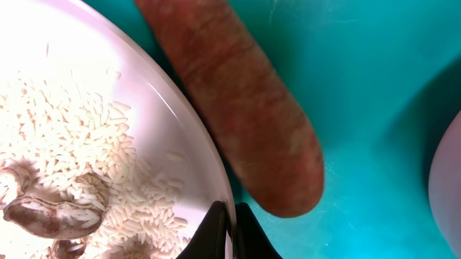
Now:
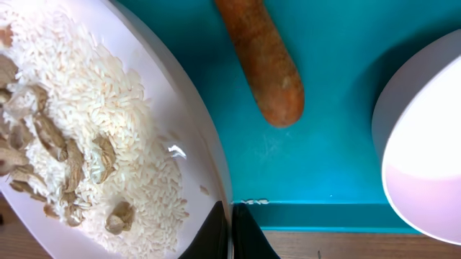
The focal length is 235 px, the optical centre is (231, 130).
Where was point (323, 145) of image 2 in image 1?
[356, 217]
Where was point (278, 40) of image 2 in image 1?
[269, 65]
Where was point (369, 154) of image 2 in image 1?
[432, 222]
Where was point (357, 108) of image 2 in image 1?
[408, 157]
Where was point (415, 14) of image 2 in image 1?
out of view
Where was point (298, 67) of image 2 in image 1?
[305, 105]
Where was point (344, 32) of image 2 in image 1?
[377, 40]
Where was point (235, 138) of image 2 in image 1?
hidden
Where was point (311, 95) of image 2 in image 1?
[331, 145]
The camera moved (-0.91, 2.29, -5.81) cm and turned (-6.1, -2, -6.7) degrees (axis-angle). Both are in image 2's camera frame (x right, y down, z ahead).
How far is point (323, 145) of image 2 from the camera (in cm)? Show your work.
In image 1: (356, 217)
Lens distortion: small
With the camera's turn undone = (356, 217) rotated by (6.1, 2, 6.7) degrees = (352, 205)
Shift in y = 205 - 145 = 60 px
Pixels from centre = 205 - 130 = 75 px
Depth = (focal length * move down - pixels from centre * move ahead) / shift = (235 * 2.29 - 75 * (-5.81)) / 60 = (538.15 - (-435.75)) / 60 = 973.9 / 60 = 16.2 cm
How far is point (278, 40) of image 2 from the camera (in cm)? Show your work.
In image 1: (269, 65)
Lens distortion: small
With the camera's turn undone = (269, 65) rotated by (6.1, 2, 6.7) degrees = (288, 42)
Shift in x = 288 - 278 = 10 px
Pixels from centre = 288 - 231 = 57 px
Depth = (focal length * move right - pixels from centre * move ahead) / shift = (235 * (-0.91) - 57 * (-5.81)) / 10 = (-213.85 - (-331.17)) / 10 = 117.32 / 10 = 11.7 cm
